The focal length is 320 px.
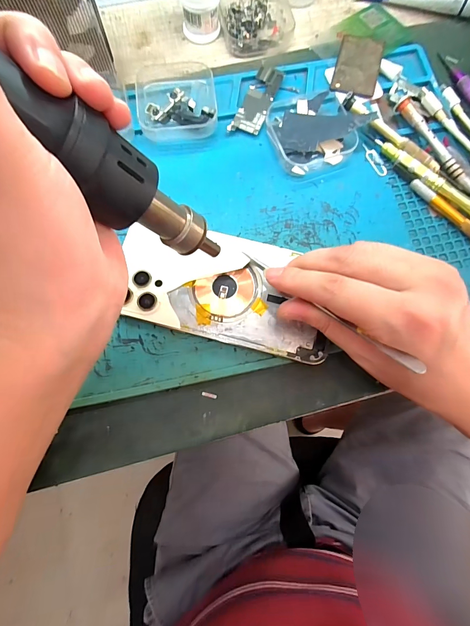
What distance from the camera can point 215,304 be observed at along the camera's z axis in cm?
22.5

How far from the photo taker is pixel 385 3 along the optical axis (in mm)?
300

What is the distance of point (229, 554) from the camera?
14.56 inches

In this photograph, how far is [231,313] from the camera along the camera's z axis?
224 mm

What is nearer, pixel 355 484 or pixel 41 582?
pixel 355 484

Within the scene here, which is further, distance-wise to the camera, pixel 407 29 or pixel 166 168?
pixel 407 29

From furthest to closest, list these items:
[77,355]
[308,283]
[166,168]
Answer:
[166,168] > [308,283] > [77,355]

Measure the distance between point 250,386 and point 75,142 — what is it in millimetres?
169

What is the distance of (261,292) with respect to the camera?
0.228m

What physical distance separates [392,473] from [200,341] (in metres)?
0.392

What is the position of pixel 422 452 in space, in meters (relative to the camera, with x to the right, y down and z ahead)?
(0.269, 0.200, 0.456)

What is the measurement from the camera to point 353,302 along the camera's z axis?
16.7 cm

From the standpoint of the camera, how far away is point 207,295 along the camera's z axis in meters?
0.227

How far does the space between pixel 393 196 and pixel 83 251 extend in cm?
23.9

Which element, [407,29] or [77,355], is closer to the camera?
[77,355]

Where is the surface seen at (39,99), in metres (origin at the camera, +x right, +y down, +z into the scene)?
(-0.070, -0.076, 0.113)

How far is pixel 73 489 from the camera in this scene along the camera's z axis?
2.876ft

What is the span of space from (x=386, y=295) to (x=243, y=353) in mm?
102

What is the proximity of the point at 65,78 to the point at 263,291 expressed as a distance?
156 millimetres

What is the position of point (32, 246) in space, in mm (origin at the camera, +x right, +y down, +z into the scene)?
(-71, -23, 112)

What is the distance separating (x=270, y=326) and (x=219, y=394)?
0.194ft

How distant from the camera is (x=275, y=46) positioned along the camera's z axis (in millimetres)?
289

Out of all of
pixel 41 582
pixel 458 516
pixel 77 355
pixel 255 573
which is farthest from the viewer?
pixel 41 582
